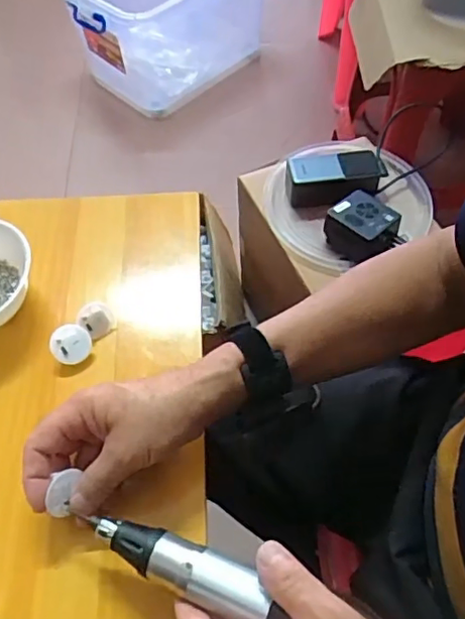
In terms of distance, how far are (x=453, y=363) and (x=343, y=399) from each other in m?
0.121

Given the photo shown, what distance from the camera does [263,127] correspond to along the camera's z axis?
138.6 centimetres

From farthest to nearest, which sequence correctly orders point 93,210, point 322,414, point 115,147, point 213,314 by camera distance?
point 115,147 → point 213,314 → point 93,210 → point 322,414

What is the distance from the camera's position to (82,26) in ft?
3.877

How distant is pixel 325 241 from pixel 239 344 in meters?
0.395

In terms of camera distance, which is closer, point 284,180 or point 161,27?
point 284,180

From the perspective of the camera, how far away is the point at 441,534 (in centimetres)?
41.6

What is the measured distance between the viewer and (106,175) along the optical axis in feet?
4.550

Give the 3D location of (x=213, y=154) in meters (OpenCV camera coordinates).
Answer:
(-0.044, -0.371, 1.375)

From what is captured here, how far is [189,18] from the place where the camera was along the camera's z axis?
139.5 centimetres

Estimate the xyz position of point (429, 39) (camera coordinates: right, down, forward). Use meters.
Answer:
(0.273, -0.374, 0.778)

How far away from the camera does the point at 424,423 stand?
0.520 m

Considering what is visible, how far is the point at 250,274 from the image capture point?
94.5cm

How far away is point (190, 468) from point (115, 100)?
1077mm

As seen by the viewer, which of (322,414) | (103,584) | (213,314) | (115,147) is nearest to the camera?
(103,584)

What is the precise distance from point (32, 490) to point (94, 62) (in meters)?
1.102

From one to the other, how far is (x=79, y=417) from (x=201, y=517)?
122 millimetres

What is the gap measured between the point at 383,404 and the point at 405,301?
14.6 cm

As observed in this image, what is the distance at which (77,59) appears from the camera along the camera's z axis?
1611 mm

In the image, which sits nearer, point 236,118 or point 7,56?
point 236,118

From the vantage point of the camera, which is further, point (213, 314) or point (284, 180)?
point (213, 314)

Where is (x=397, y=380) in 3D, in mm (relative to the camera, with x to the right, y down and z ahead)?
(161, 69, 548)

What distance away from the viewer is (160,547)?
0.374m
